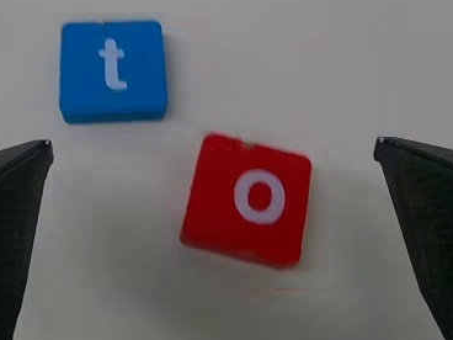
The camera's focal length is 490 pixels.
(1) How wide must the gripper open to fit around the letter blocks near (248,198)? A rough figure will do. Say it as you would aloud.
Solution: Three centimetres.
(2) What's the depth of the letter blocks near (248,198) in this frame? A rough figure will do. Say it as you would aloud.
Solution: Thirteen centimetres.
